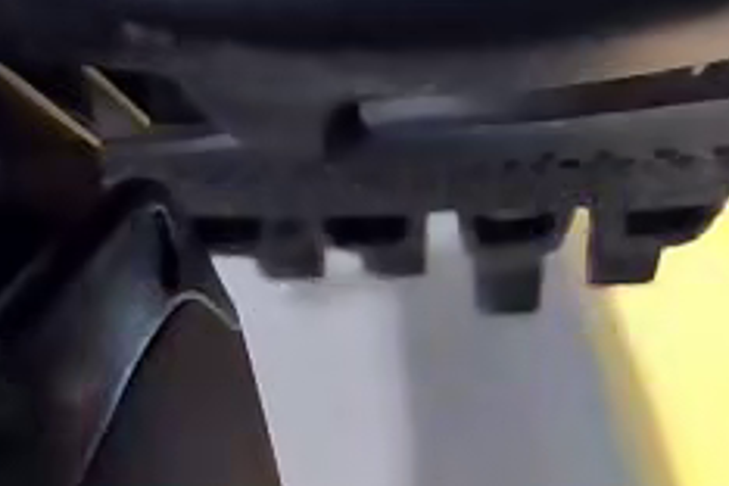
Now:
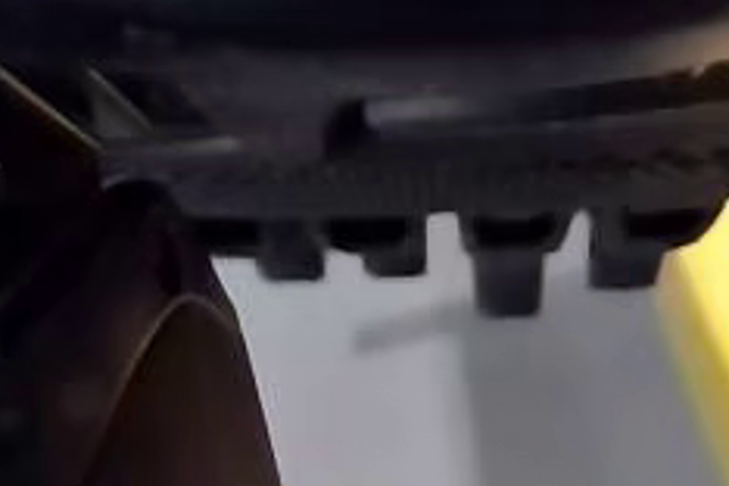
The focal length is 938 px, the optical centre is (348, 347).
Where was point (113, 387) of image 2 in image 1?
on the gripper
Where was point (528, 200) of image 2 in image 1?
on the gripper
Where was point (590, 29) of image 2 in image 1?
on the gripper
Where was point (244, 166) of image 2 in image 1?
on the gripper
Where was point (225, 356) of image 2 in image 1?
on the gripper
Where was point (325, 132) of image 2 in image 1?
on the gripper
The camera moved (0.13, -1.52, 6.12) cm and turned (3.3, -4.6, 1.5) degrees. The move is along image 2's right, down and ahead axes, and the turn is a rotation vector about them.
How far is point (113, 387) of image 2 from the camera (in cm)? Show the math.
Same point in image 1: it moves with the camera, so can't triangulate
Depth by eye ≈ 6.4 cm
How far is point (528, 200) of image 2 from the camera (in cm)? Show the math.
Same point in image 1: it moves with the camera, so can't triangulate
Depth by eye ≈ 8.2 cm
